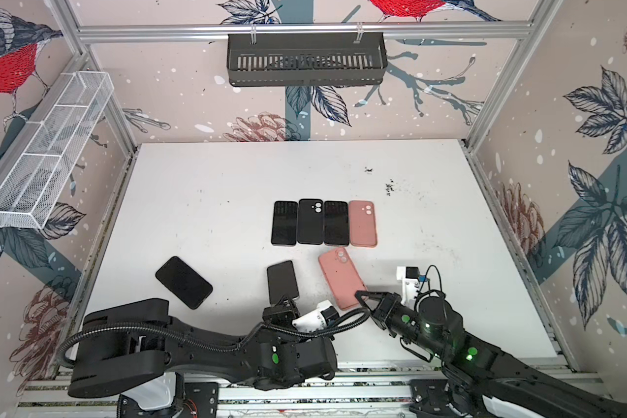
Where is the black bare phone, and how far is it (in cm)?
(335, 212), 106.4 cm
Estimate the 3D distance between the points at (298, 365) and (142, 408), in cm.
27.7
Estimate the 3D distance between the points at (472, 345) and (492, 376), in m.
0.065
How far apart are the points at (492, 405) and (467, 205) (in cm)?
58.8
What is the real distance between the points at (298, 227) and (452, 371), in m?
0.513
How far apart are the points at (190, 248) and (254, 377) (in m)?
0.506
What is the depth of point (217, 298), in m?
0.900
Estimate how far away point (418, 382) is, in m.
0.762
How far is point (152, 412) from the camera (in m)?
0.632
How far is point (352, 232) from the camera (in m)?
1.012
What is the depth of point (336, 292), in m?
0.828
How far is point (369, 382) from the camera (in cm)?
78.0
